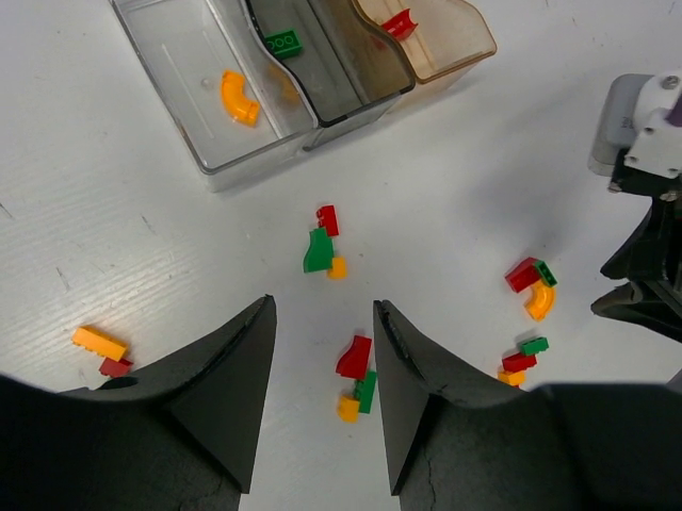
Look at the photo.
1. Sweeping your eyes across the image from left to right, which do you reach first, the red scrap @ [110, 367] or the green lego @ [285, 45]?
The red scrap
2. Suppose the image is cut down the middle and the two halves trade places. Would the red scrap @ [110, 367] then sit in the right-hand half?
Yes
